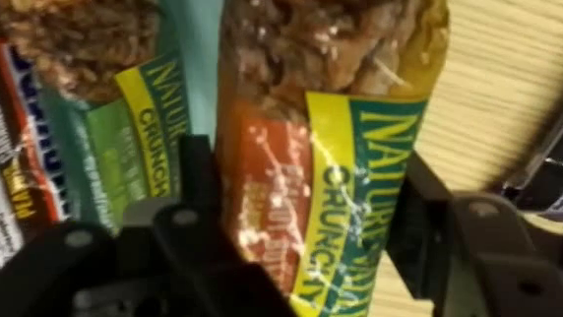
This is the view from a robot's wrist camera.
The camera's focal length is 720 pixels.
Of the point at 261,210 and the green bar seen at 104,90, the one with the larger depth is the green bar seen at 104,90.
